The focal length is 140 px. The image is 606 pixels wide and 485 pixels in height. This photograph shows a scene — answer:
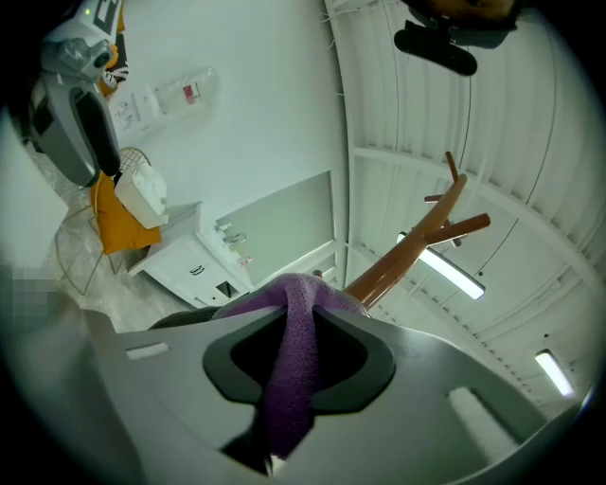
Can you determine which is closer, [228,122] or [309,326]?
[309,326]

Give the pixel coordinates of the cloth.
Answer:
(295, 360)

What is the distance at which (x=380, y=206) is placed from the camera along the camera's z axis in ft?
6.607

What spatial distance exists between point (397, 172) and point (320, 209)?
126.5 centimetres

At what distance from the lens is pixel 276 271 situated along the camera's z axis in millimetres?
2663

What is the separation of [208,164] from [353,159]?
5.678 ft

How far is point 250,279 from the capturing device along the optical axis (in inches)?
94.33

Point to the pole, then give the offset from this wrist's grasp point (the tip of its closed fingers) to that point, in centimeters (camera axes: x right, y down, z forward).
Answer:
(409, 255), offset (12.8, -3.3, 3.5)

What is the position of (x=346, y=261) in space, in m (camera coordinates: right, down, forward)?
(1.125, 0.635, 3.669)

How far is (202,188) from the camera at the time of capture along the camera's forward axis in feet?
3.882

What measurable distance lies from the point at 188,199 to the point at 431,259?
2612 millimetres

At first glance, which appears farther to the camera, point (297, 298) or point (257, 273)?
point (257, 273)

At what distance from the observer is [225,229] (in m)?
1.584

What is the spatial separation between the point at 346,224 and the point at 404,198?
134.2 centimetres

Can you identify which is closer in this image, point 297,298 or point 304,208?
point 297,298

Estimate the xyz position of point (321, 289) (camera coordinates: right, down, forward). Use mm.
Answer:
(14, 40, 108)

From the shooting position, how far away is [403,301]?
242.5 centimetres

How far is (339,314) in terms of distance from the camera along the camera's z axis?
85mm

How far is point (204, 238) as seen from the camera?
0.971 m
